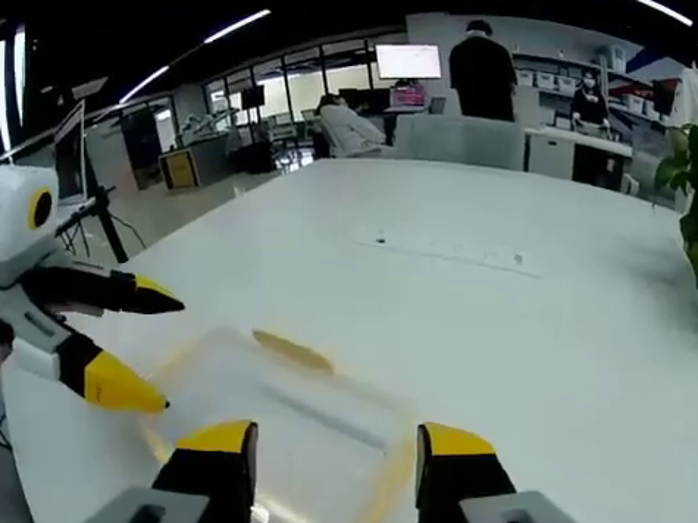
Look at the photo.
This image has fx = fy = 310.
Question: is point [485, 127] further away than 30 cm from cam
Reply YES or NO.
Answer: YES.

Question: What's the range from the camera to the container near [285, 435]? No need to be exact.
Answer: 21 cm.

Question: i need the depth for point [588, 338]
No need to be exact.
Answer: 25 cm.

Question: How far is point [421, 244] from where the picture was taken? No need to be exact.
Answer: 46 cm.

Question: Depth reading at point [152, 319]? No need to be exact.
Answer: 35 cm.

Question: How far from the camera would you say point [159, 271] is? No need to be exact.
Answer: 48 cm.

Question: Compute the depth of point [166, 238] in camera coordinates. No need to be exact.
Answer: 62 cm.

Question: How far away does point [403, 516] sit from the point where this was shot? No need to be exact.
Answer: 14 cm.

